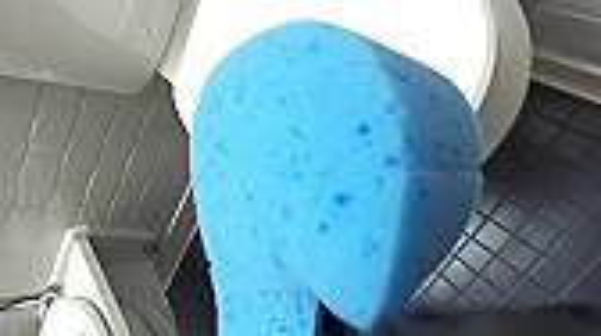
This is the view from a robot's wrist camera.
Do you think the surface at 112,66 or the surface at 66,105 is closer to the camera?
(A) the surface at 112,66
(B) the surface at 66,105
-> (A) the surface at 112,66
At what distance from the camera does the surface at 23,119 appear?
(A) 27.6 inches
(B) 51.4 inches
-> (A) 27.6 inches
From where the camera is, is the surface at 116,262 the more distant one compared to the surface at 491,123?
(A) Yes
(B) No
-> (A) Yes
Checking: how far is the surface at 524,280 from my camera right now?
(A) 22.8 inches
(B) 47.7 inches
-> (A) 22.8 inches
